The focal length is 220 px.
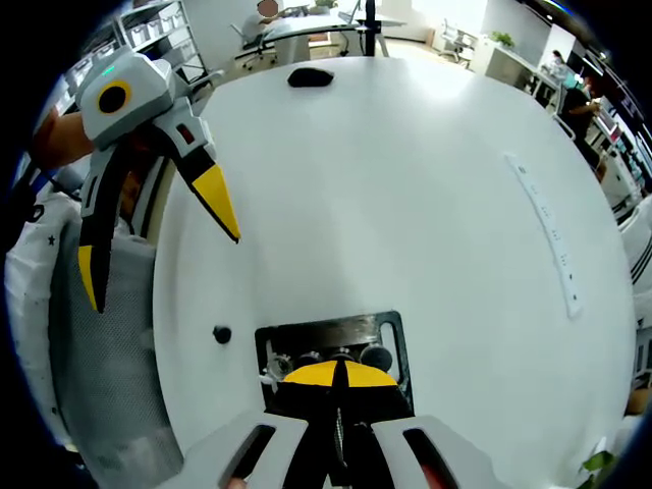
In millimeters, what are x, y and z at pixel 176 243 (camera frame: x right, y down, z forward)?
(-212, -23, 231)

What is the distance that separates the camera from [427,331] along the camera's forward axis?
7.40 inches

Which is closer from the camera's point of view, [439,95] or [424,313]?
[424,313]

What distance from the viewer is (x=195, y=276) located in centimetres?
21.5

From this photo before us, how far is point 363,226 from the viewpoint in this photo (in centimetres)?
22.5

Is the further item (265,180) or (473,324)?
(265,180)

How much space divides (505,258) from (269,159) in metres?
0.334

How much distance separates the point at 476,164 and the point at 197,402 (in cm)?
48.7

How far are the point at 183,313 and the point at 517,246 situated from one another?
0.422 meters

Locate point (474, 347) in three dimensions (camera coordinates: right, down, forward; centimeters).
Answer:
(14.2, 8.9, 17.8)

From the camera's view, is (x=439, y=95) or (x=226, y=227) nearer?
(x=226, y=227)

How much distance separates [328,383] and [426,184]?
0.245 metres

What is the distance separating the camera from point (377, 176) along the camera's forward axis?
246mm

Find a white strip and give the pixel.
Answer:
(550, 233)

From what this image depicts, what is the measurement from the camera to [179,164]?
0.104 m

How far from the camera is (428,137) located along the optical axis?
0.891 ft

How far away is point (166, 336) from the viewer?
193 millimetres

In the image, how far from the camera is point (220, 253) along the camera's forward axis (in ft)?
0.731
